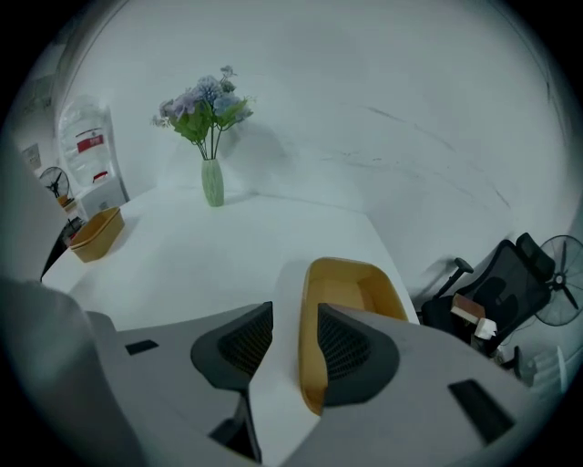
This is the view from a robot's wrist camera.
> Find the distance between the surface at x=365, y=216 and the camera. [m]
0.425 m
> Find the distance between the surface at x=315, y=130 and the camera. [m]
0.325 m
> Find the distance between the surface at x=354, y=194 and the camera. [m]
0.418 m
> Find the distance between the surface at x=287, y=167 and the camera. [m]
0.396 m
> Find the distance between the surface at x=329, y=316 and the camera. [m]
0.088 m
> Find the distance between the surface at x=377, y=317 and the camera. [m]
0.072 m
